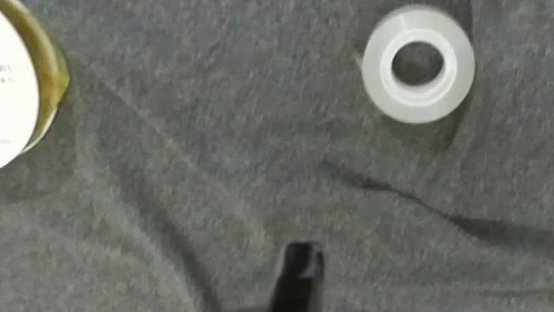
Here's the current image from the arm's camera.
* **depth to the spool at 3,82 (centimeters):** 37
* **closest between the spot at pixel 393,14 and the spot at pixel 39,220:** spot at pixel 393,14
* **measured depth of the spot at pixel 489,256 (centimeters):** 37
* **the spot at pixel 154,46 depth (from camera) (centimeters):** 36
